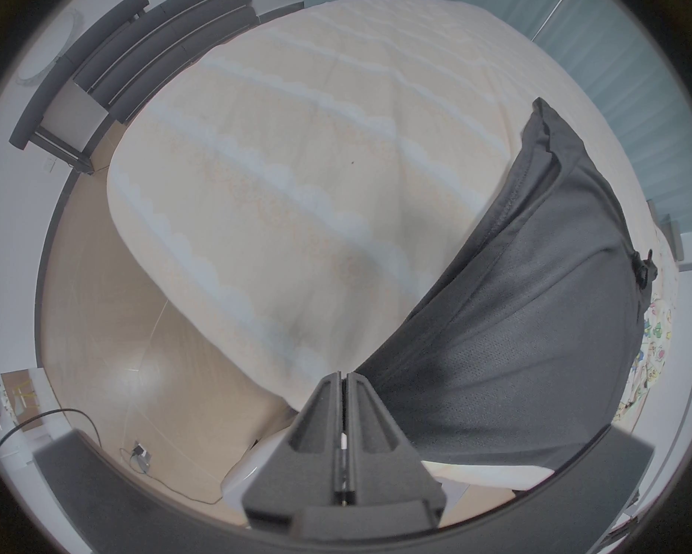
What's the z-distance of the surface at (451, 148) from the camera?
4.6 inches.

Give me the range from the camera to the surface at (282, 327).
4.0 inches.

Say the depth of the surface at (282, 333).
4.0 inches.

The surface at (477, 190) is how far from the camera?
4.5 inches.

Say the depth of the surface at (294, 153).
4.3 inches.

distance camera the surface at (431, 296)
4.2 inches.

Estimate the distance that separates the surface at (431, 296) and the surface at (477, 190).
3.3 inches.

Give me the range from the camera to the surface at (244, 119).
4.3 inches.

